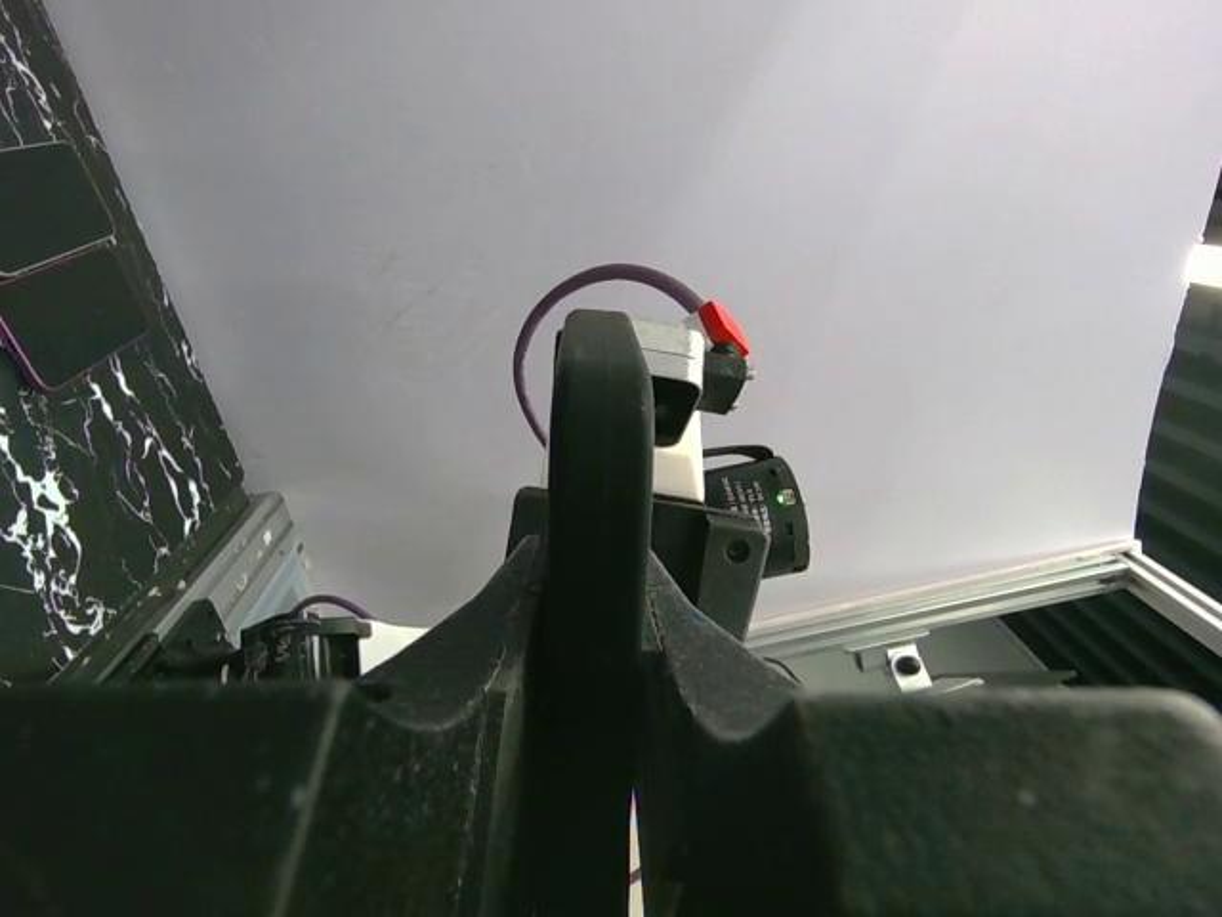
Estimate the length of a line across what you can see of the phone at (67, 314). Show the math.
Actual span ≈ 7.1 cm
Edges: (46, 267), (91, 366)
Span in the image = sqrt((91 - 46)^2 + (366 - 267)^2) = 109 px
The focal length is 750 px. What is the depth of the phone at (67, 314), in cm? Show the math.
Distance = focal length * actual span / span in the image = 750 * 7.1 / 109 = 48.9 cm
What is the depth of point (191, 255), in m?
0.670
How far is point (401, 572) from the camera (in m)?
0.834
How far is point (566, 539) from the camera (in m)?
0.095
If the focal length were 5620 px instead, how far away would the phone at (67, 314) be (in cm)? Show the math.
Distance = focal length * actual span / span in the image = 5620 * 7.1 / 109 = 366.1 cm
